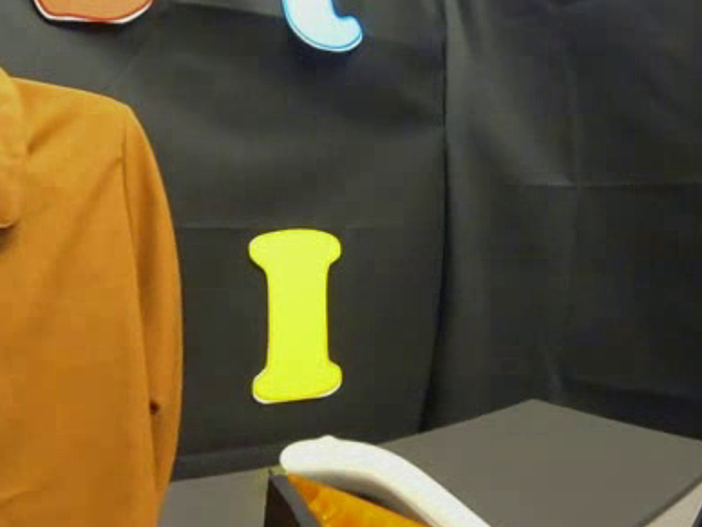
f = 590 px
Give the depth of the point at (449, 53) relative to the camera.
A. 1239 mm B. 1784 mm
A.
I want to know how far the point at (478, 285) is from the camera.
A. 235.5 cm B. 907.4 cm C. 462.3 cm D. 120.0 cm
D.
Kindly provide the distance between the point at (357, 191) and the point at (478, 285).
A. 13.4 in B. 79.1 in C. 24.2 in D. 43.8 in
A.
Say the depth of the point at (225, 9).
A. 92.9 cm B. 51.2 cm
A.
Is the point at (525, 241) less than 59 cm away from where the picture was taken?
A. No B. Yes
A.
